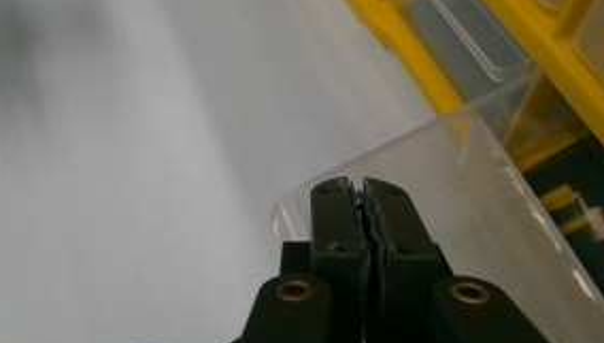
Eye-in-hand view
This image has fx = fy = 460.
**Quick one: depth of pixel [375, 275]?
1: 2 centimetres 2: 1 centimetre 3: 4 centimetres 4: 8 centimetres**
4

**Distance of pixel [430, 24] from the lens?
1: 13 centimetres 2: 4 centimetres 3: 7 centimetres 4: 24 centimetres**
4

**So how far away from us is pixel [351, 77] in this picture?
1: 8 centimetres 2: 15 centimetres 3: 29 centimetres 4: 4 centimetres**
3

